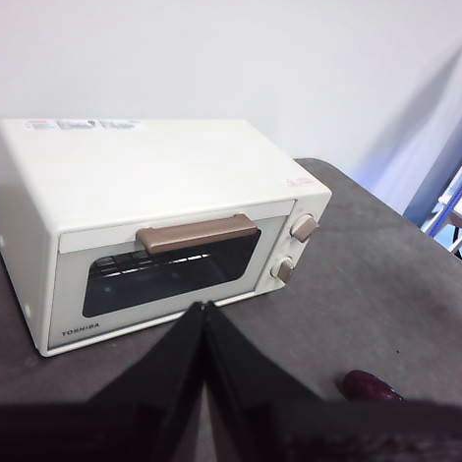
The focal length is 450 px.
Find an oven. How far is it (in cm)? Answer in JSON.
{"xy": [155, 226], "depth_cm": 43.9}
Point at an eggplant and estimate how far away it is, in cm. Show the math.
Pixel: (372, 385)
Opposite edges: (337, 385), (389, 385)
Apparent size = 389 − 337 = 52 px
Physical size ≈ 6.5 cm
Depth = focal length × physical size / apparent size = 450 × 6.5 / 52 = 56.2 cm
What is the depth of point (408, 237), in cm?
96.0
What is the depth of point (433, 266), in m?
0.890
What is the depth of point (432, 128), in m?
1.459
